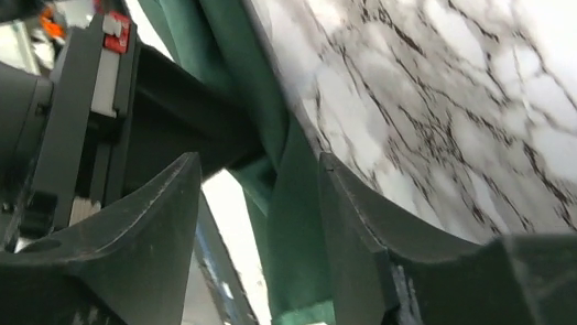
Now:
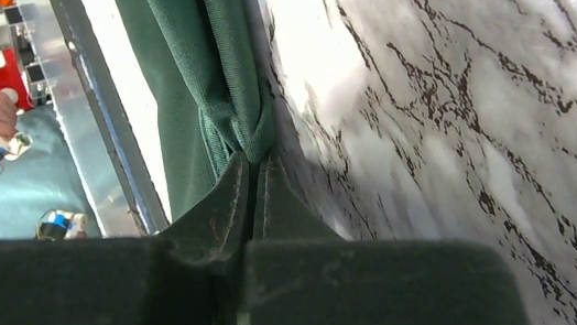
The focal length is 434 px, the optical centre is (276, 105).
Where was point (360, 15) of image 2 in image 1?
[378, 88]
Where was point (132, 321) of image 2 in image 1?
on the gripper
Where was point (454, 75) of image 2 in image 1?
[442, 125]
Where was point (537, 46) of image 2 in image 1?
[486, 104]
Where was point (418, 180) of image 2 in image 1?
[432, 203]
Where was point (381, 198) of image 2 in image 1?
hidden
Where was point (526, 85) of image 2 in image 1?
[485, 129]
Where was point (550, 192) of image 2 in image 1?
[512, 200]
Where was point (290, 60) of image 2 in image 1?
[333, 121]
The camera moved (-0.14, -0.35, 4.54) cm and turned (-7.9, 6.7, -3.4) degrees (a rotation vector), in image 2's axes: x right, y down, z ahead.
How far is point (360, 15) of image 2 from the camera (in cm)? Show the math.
Same point in image 1: (378, 88)
Lens distortion: small
Corrected for the turn = (378, 88) rotated by (7.9, -6.7, 3.4) degrees = (329, 33)
Shift in x = 329 - 360 = -31 px
Pixels from centre = 329 - 276 = 53 px
Depth = (focal length * move right - pixels from centre * move ahead) / shift = (434 * (-0.14) - 53 * 4.54) / (-31) = (-60.76 - 240.62) / (-31) = -301.38 / (-31) = 9.7 cm
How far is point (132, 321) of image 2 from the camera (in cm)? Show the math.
Same point in image 1: it moves with the camera, so can't triangulate
Depth by eye ≈ 3.2 cm
